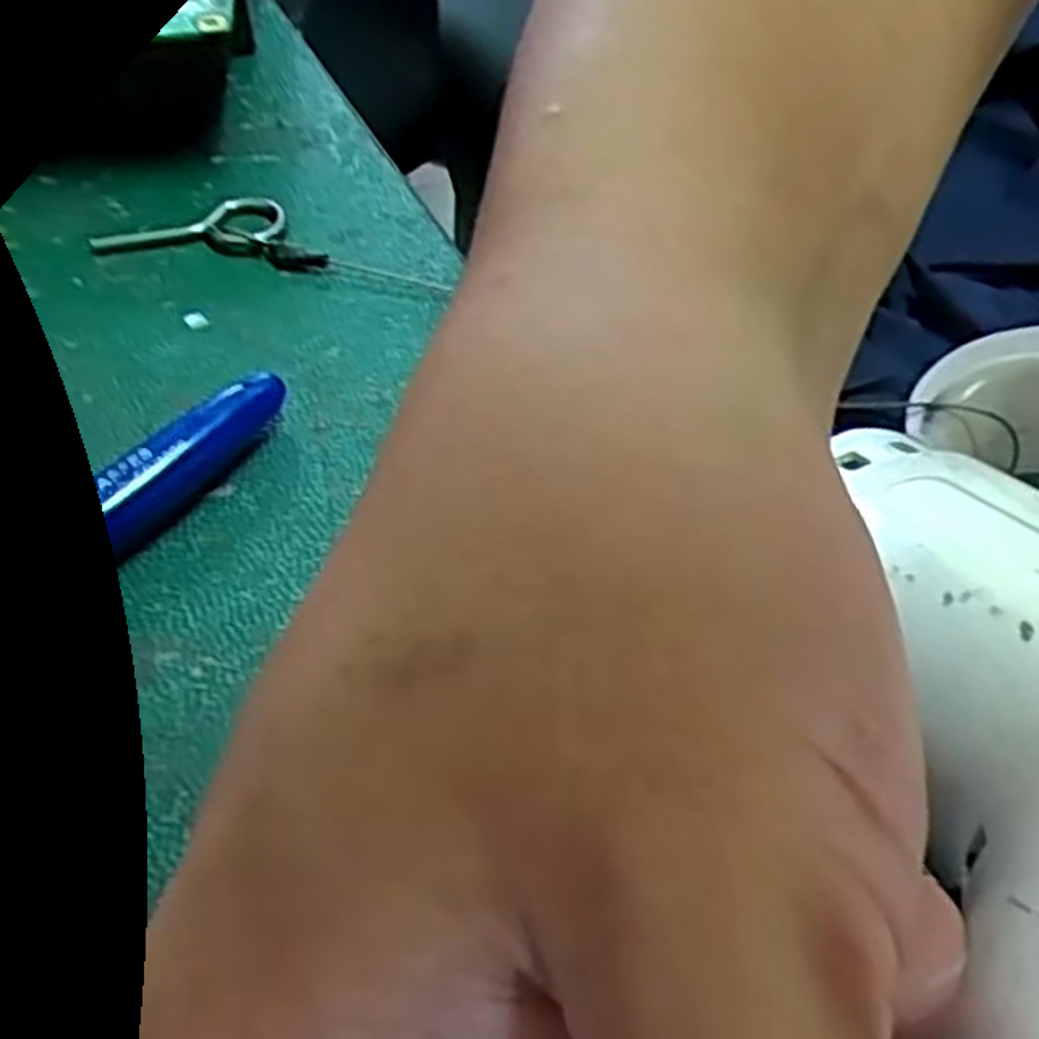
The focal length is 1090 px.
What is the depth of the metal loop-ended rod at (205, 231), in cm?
26.1
